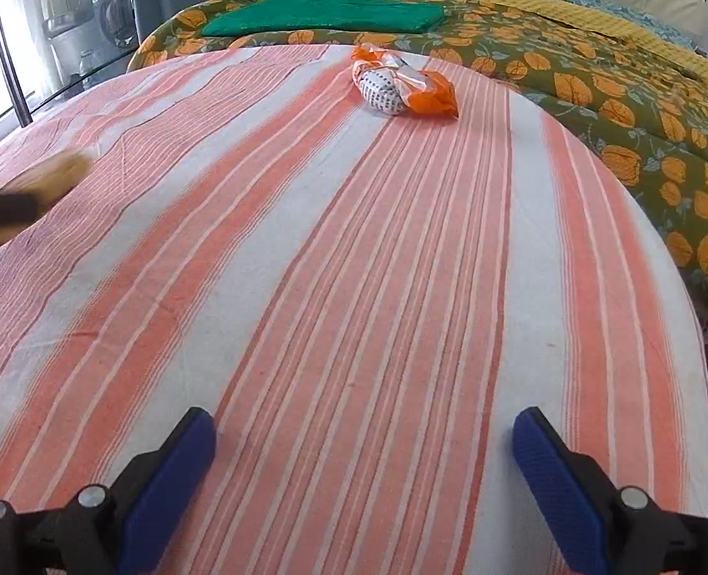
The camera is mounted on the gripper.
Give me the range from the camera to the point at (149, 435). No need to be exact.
It's roughly 11 centimeters from the lens.
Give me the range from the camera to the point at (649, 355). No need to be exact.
It's roughly 12 centimeters from the lens.
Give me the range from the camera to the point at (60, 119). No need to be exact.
It's roughly 32 centimeters from the lens.
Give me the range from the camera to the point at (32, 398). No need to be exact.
It's roughly 11 centimeters from the lens.
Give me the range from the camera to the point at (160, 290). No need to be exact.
It's roughly 15 centimeters from the lens.
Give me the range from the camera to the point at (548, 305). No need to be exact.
It's roughly 14 centimeters from the lens.
